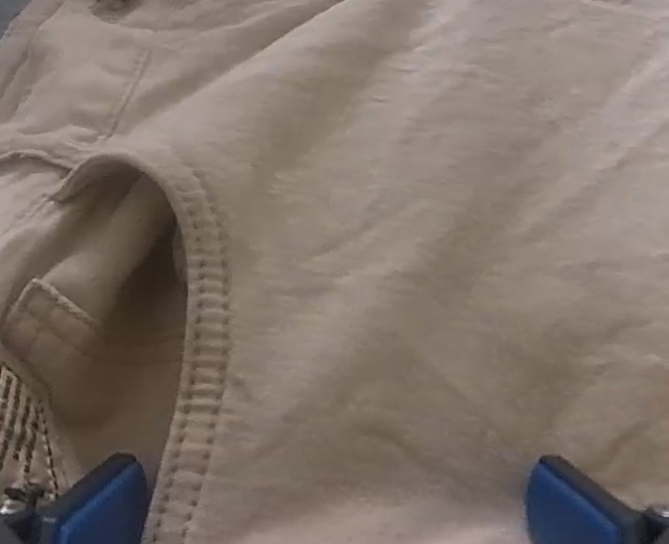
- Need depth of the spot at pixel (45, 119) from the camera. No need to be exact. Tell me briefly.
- Around 20 centimeters.
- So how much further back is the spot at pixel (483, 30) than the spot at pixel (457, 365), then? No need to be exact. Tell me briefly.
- About 6 centimeters further away.
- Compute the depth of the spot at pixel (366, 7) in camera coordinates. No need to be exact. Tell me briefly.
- 21 centimeters or so.
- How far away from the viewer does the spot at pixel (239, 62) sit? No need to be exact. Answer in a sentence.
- The spot at pixel (239, 62) sits about 21 centimeters away.
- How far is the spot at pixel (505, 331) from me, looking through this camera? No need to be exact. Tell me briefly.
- Estimated at 15 centimeters.
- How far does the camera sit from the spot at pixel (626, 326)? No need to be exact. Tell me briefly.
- Around 15 centimeters.
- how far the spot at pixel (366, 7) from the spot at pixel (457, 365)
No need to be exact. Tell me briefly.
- Around 11 centimeters.
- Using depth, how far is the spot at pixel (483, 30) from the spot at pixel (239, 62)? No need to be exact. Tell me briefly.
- roughly 7 centimeters
